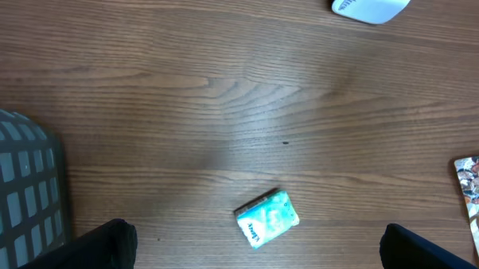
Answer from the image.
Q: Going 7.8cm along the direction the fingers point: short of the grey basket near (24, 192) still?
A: Yes
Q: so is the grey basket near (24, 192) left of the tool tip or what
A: Yes
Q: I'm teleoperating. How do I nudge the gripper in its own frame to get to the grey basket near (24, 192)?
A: Left 20.0cm, down 6.2cm, forward 10.9cm
